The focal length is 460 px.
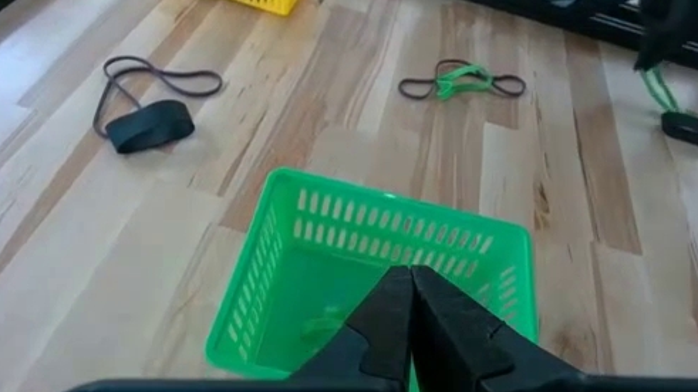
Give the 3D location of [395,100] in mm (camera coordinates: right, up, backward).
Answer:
(41, 83, -400)

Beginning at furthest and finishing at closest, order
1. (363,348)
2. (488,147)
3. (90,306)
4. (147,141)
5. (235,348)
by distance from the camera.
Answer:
(488,147) → (147,141) → (90,306) → (235,348) → (363,348)

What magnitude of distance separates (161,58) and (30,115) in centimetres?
10.4

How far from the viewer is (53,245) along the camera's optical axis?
0.271 m

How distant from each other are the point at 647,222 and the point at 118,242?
38.7 cm

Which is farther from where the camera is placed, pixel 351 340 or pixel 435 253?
pixel 435 253

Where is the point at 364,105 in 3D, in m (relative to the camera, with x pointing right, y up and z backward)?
(0.014, 0.076, -0.390)

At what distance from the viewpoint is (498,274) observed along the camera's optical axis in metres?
0.271

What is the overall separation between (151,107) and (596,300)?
33.1cm

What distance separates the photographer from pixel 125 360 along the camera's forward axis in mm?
240

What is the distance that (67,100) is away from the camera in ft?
1.114

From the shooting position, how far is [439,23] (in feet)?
1.601

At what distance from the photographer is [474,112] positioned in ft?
1.334

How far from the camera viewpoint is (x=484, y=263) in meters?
0.278

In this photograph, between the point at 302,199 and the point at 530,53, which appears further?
the point at 530,53

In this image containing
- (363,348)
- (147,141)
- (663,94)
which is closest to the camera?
(363,348)

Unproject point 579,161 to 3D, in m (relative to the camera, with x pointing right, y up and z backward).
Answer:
(0.200, 0.030, -0.391)

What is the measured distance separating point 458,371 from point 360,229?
0.695 feet

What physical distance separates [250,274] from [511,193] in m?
0.218

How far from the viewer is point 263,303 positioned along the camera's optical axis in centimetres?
25.9

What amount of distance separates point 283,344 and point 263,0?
323mm

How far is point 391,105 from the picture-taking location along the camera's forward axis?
39.5 centimetres

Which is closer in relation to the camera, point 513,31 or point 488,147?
point 488,147
